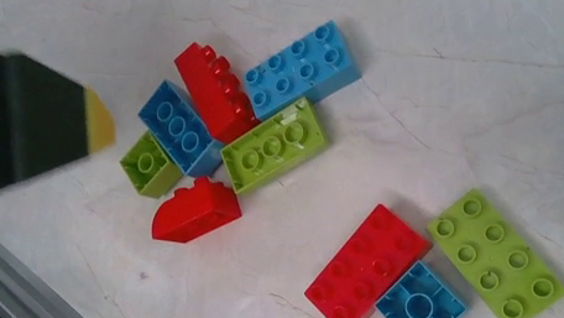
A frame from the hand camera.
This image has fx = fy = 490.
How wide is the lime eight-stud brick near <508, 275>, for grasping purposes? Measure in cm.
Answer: About 3.0 cm across.
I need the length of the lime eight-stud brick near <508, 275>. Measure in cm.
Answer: About 6.2 cm, I think.
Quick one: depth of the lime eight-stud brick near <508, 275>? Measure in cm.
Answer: About 22.5 cm from the camera.
